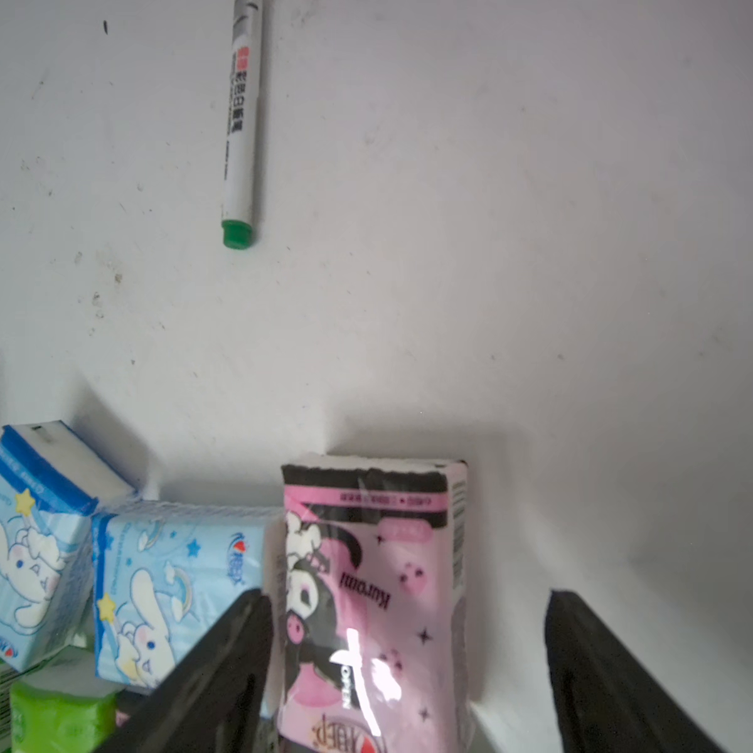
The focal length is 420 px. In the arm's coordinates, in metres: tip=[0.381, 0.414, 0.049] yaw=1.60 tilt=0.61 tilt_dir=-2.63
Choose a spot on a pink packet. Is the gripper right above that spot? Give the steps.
Pink packet: pixel (374, 587)
Spot straight below the gripper: (410, 598)
Offset right in the picture ≈ -0.009 m
Offset up in the picture ≈ 0.001 m
Picture right, in the arm's axes = (cos(yaw), sin(yaw)) = (cos(1.60), sin(1.60)) = (-0.029, 1.000)
Picture up, in the arm's axes = (-sin(yaw), cos(yaw)) = (-1.000, -0.029)
Move = offset right × picture right + offset up × picture up = -0.009 × (-0.029, 1.000) + 0.001 × (-1.000, -0.029) = (-0.001, -0.009) m
Target = tip + move = (0.381, 0.414) + (-0.001, -0.009) = (0.380, 0.405) m
Distance to move = √((-0.001)² + (-0.009)²) = 0.009 m
Lined up (within 0.02 m)? 0.009 < 0.02, so yes
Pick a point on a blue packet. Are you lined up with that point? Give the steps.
Blue packet: pixel (179, 587)
Spot straight below the gripper: (410, 598)
Offset right in the picture ≈ -0.077 m
Offset up in the picture ≈ -0.010 m (measured in the arm's xy plane; from this camera angle, the point appears above the landing spot)
Picture right, in the arm's axes = (cos(yaw), sin(yaw)) = (cos(1.60), sin(1.60)) = (-0.029, 1.000)
Picture up, in the arm's axes = (-sin(yaw), cos(yaw)) = (-1.000, -0.029)
Move = offset right × picture right + offset up × picture up = -0.077 × (-0.029, 1.000) + (-0.010) × (-1.000, -0.029) = (0.012, -0.077) m
Target = tip + move = (0.381, 0.414) + (0.012, -0.077) = (0.393, 0.337) m
Distance to move = √(0.012² + (-0.077)²) = 0.078 m
Lined up (within 0.02 m)? 0.078 ≥ 0.02, so no
